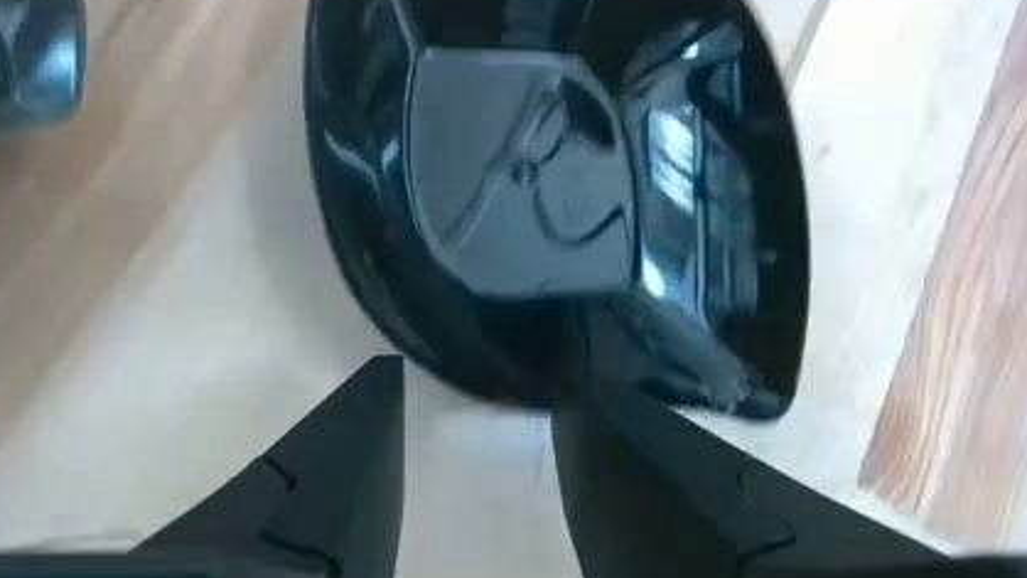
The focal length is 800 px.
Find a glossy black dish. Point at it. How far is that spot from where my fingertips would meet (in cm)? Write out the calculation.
Where the fingertips would meet: at (484, 390), depth ≈ 10.9 cm
Glossy black dish: at (558, 158), depth ≈ 12.0 cm
Forward = object depth - fingertip depth = 12.0 - 10.9 = 1.1 cm
Right of the fingertips ≈ 1.2 cm
Down from the fingertips ≈ -3.3 cm
Total distance = √(forward² + right² + down²) = √(1.1² + 1.2² + (-3.3)²) = 3.7 cm
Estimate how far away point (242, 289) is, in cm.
13.9
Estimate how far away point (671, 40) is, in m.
0.127
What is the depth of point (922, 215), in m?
0.172
